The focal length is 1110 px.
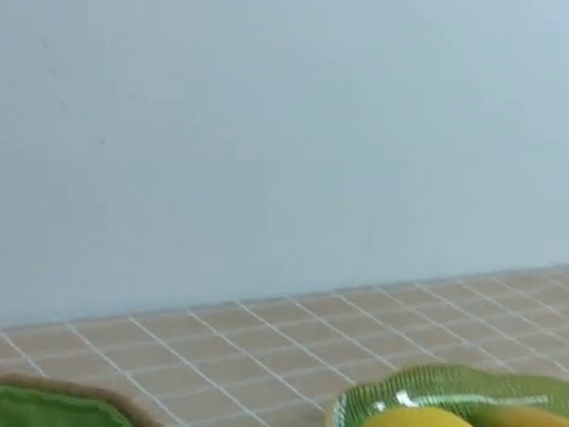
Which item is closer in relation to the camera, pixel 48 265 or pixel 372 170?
pixel 48 265

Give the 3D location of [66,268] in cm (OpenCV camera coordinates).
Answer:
(-15.7, 4.1, 84.3)

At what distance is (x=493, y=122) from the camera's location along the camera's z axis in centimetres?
102.9

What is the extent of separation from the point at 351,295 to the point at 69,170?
27.6cm

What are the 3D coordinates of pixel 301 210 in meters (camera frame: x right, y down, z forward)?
(0.015, -0.003, 0.942)

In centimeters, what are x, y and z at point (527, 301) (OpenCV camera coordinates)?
(22.6, 8.2, 102.1)

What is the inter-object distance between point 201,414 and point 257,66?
0.938 feet

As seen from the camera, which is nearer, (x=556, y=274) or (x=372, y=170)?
(x=372, y=170)

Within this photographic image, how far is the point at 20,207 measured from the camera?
81.1 cm

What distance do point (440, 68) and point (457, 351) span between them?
0.833ft

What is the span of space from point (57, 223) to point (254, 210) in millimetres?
162

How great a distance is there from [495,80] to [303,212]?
0.225 m

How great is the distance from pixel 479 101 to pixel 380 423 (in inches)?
18.25

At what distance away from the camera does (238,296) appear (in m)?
0.935

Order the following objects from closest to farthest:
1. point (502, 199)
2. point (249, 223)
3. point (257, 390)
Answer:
point (257, 390) < point (249, 223) < point (502, 199)

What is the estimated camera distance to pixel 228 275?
3.023 ft

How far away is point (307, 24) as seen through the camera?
34.99 inches

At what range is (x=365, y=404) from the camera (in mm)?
694

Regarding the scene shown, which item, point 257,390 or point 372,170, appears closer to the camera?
point 257,390

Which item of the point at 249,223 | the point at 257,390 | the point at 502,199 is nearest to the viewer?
the point at 257,390

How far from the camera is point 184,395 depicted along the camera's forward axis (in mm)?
749

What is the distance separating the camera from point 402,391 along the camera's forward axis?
71.8cm

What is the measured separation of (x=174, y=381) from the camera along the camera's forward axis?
0.766 m
